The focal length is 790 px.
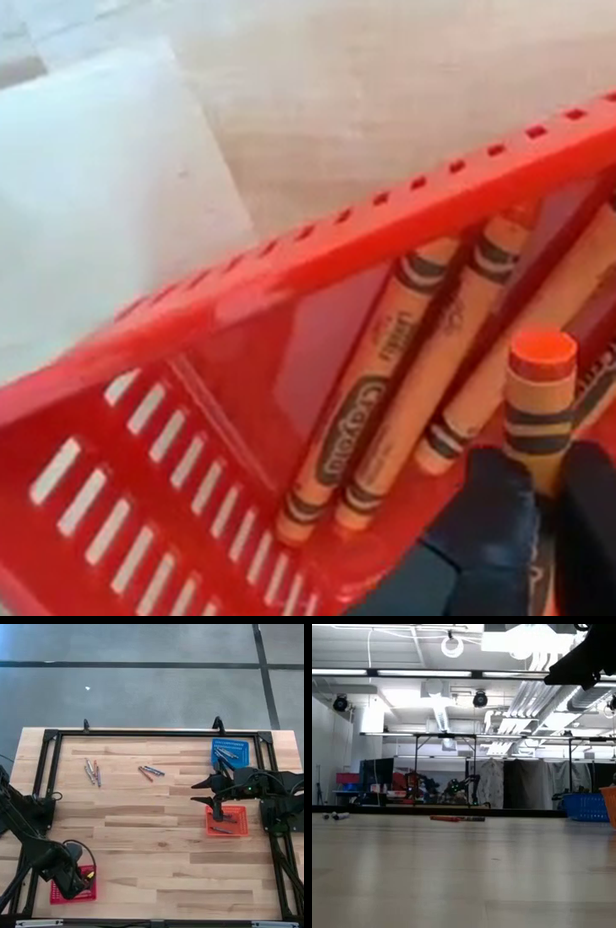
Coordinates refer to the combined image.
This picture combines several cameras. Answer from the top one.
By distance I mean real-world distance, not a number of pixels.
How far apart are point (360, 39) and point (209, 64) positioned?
0.026 meters

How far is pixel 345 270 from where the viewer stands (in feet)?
0.332

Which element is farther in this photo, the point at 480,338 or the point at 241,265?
the point at 480,338

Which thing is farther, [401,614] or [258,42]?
[258,42]

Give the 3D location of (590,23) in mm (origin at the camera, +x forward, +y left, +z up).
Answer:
(133, -49, 50)

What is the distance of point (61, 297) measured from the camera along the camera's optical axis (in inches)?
6.60

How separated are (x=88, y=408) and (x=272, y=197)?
5.0cm

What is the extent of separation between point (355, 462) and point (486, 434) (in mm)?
30

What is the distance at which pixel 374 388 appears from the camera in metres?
0.162

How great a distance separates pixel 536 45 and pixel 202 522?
0.113m

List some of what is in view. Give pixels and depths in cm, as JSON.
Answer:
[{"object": "upright orange crayon", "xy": [534, 401], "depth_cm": 9.1}]

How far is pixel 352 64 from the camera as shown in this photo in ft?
0.464

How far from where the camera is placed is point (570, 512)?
0.260 ft

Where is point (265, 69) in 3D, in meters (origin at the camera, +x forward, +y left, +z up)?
(0.143, 0.007, 0.041)

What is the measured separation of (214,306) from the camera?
103mm

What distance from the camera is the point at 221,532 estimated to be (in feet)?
0.555

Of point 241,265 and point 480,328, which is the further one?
point 480,328

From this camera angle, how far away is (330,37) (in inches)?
5.50
